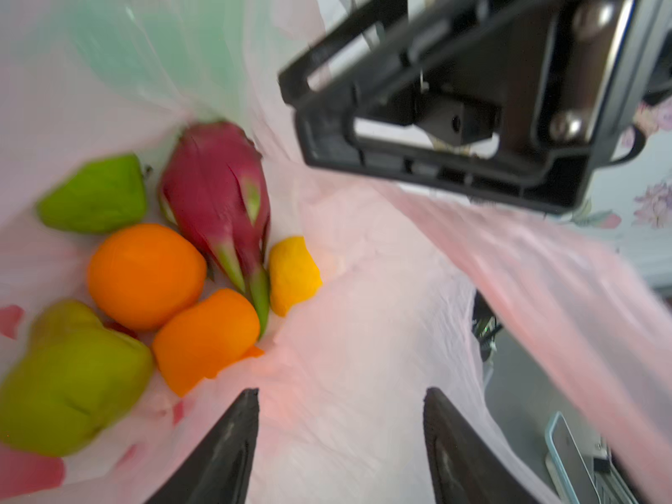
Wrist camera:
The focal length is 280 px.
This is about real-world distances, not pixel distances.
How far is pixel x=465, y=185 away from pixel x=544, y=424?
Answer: Approx. 24.9 inches
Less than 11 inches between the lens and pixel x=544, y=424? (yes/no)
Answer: No
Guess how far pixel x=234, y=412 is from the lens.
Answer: Approx. 3.2 inches
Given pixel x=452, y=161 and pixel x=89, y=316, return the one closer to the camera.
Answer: Pixel x=452, y=161
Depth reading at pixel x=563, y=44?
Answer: Approx. 2.5 inches
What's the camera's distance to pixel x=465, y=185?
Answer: Approx. 3.1 inches
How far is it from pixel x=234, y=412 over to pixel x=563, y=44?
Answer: Approx. 4.8 inches
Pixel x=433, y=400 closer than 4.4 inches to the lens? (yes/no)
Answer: Yes
